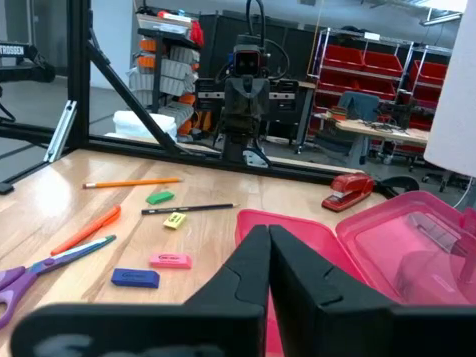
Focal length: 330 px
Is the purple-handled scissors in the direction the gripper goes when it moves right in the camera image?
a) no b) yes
a
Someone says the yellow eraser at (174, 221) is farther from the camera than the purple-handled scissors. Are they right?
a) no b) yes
b
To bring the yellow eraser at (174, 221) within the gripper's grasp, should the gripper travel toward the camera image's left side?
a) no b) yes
b
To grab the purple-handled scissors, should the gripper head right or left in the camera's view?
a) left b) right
a
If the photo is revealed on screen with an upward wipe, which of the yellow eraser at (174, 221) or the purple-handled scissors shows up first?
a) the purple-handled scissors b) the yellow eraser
a
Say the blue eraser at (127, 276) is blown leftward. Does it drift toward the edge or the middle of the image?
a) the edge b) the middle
a
